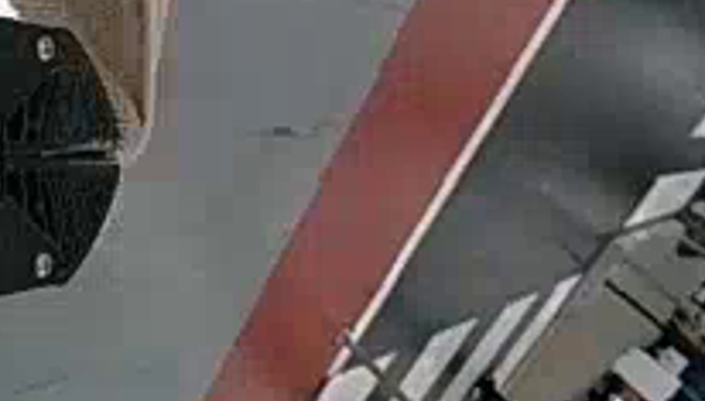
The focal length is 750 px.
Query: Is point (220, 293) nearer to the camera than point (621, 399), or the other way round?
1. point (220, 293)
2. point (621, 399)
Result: 1. point (220, 293)
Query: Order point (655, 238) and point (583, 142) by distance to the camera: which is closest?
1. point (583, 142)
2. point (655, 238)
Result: 1. point (583, 142)
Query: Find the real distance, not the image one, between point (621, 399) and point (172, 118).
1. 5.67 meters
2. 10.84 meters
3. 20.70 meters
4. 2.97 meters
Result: 2. 10.84 meters
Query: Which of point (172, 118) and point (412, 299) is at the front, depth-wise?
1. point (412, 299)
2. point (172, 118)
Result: 2. point (172, 118)
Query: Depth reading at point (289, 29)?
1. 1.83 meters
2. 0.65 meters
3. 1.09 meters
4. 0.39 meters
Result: 1. 1.83 meters
